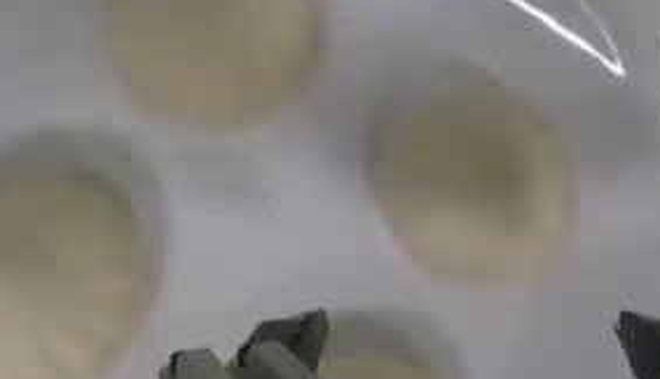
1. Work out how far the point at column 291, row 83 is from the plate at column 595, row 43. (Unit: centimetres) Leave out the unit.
13.0
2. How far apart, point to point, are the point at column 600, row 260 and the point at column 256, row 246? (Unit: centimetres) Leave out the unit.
14.1
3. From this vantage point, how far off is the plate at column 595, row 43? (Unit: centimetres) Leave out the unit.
31.9
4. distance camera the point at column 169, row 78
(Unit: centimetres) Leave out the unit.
31.0
